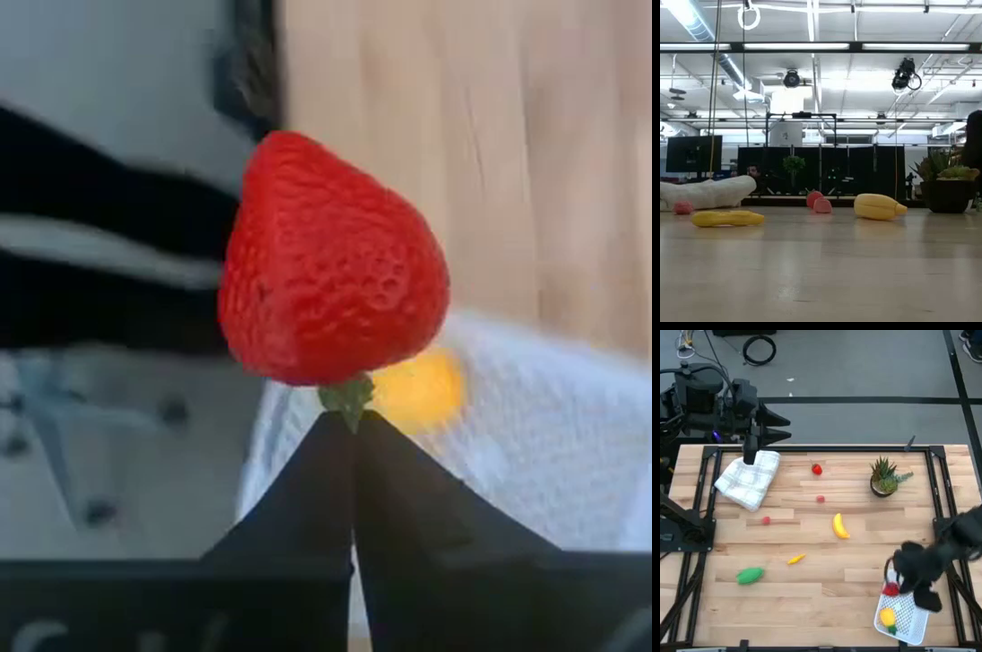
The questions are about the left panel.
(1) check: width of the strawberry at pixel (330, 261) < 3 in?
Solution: Yes
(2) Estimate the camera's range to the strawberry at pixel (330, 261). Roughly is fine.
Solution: Roughly 0.08 m
